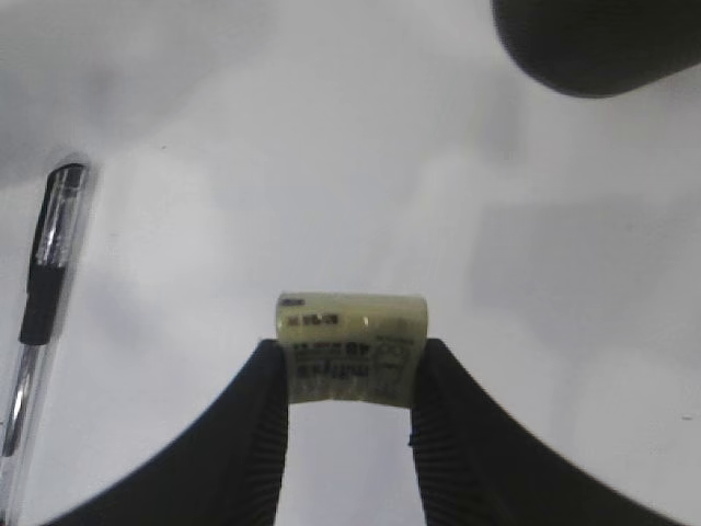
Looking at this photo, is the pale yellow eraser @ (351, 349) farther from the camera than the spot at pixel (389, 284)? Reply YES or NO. NO.
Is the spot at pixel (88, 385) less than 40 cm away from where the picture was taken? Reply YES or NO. YES.
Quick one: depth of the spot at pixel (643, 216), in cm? The depth is 20.5 cm.
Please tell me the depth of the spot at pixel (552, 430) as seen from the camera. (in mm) 212 mm or so.
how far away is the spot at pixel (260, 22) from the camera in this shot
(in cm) Its depth is about 19.9 cm.
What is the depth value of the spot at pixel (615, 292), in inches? Depth: 8.2 in.
